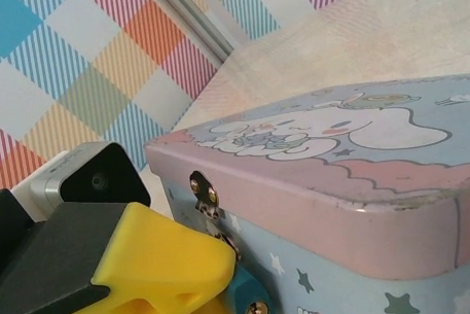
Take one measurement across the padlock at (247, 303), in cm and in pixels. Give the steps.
True span: about 1.1 cm
Endpoints: (234, 311), (268, 293)
Apparent span = sqrt((268 - 234)^2 + (311 - 293)^2) = 38 px
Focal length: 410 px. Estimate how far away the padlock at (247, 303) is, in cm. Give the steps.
Distance = focal length * true span / apparent span = 410 * 1.1 / 38 = 11.9 cm
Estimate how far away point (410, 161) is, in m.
0.087
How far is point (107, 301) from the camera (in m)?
0.104
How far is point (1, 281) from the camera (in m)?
0.125
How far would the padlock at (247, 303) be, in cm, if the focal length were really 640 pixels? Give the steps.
Distance = focal length * true span / apparent span = 640 * 1.1 / 38 = 18.5 cm
